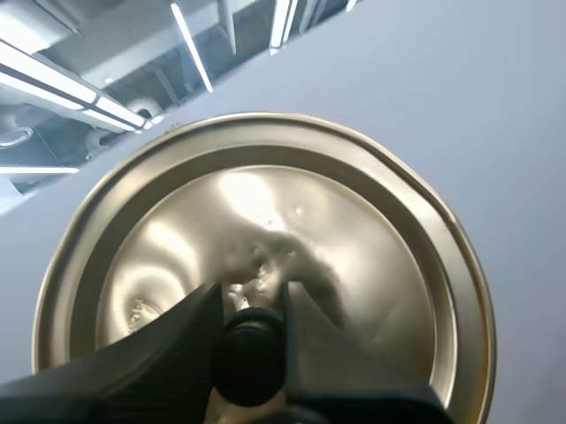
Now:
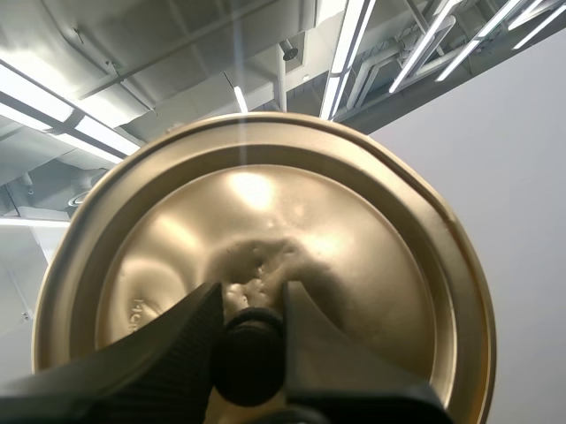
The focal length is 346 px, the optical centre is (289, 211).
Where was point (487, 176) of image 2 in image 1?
[438, 95]
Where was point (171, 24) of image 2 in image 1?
out of view
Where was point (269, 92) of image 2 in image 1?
[213, 14]
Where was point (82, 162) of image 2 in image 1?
[0, 97]
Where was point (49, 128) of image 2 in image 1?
out of view
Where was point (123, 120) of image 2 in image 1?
[41, 45]
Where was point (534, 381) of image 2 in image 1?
hidden
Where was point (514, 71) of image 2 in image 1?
out of view
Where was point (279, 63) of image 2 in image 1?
out of view
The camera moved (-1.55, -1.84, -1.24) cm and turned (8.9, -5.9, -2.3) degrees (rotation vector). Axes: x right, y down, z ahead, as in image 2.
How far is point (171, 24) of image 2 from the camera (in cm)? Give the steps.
In image 1: out of view, so can't triangulate
Depth: about 42.7 cm
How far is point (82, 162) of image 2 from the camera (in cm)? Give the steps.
In image 1: (0, 97)
Lens distortion: small
Corrected for the turn = (0, 97) rotated by (-8.9, 5.9, 2.3) degrees = (68, 151)
Disparity in x = 68 - 82 = -14 px
Pixels from centre = 68 - 289 = -221 px
Depth = (focal length * move right - pixels from centre * move ahead) / disparity = (346 * (-1.55) - (-221) * (-1.24)) / (-14) = (-536.3 - 274.04) / (-14) = -810.34 / (-14) = 57.9 cm
